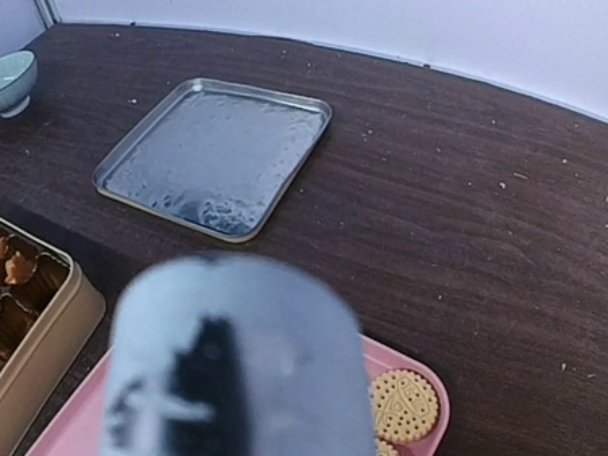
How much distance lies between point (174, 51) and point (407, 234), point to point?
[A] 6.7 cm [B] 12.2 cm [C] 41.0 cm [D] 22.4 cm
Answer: C
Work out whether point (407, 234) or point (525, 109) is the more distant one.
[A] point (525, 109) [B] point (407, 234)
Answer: A
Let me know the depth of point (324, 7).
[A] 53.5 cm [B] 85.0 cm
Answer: A
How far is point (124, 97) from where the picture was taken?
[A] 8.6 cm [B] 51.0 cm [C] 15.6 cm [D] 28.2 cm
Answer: B
